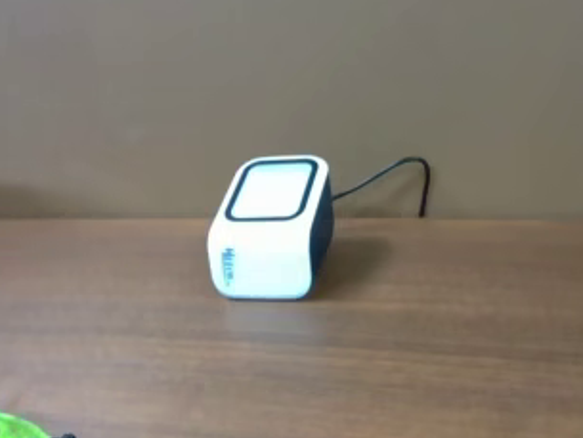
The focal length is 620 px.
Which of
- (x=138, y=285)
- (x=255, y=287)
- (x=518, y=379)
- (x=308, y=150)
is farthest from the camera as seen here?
(x=308, y=150)

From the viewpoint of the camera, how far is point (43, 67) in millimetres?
722

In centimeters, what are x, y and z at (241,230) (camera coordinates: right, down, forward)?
(-3.9, 1.0, 52.0)

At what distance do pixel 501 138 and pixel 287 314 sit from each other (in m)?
0.266

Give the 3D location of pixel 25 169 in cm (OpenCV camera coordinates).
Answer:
(-31.2, -5.8, 79.3)

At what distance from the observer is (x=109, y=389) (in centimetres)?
44.9

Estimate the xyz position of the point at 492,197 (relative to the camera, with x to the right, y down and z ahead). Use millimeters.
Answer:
(201, -21, 602)

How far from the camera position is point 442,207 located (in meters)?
0.626

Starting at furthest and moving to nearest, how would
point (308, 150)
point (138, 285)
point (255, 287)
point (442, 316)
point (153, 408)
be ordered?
point (308, 150)
point (138, 285)
point (255, 287)
point (442, 316)
point (153, 408)

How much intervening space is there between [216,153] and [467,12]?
302mm

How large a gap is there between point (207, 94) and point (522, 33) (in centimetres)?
32.1

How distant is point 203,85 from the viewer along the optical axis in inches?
26.10

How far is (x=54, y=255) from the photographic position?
0.694 meters

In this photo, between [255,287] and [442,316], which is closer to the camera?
[442,316]

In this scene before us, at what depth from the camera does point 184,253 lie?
0.645 m

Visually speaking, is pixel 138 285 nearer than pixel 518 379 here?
No

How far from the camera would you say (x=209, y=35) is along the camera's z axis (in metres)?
0.638

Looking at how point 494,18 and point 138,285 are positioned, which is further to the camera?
point 138,285

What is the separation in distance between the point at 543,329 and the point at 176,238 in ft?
1.326

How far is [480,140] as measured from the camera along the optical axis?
584 mm

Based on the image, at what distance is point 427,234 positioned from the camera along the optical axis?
1.943 ft

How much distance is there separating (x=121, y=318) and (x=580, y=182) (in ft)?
1.422

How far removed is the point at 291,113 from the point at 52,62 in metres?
0.272
